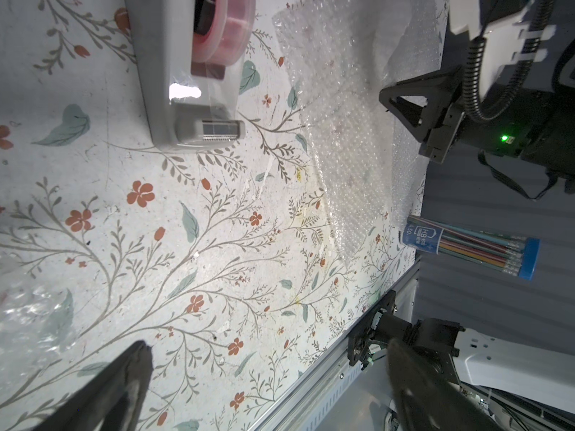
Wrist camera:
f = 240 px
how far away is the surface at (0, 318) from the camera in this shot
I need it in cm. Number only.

11.0

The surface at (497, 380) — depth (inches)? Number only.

14.4

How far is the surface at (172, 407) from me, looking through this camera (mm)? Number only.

195

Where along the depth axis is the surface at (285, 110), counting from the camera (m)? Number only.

0.236

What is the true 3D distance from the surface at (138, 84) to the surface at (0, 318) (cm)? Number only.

14.0

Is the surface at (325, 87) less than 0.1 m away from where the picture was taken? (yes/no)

no

